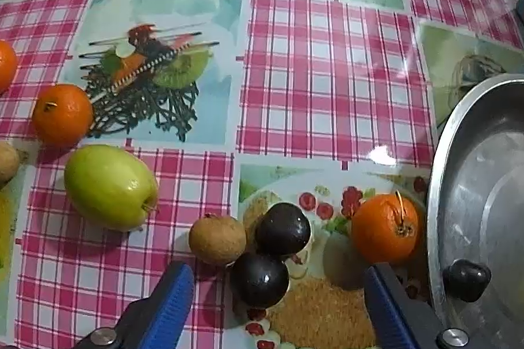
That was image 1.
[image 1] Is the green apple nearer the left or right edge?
left

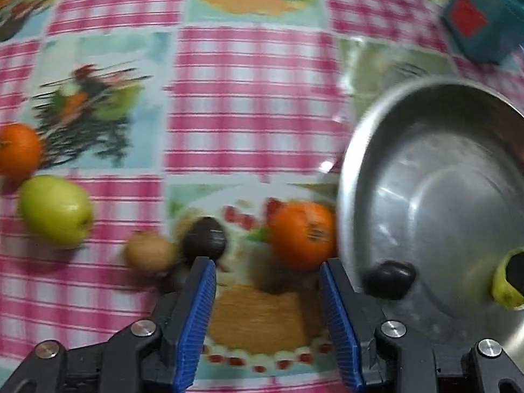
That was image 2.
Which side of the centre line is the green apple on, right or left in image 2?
left

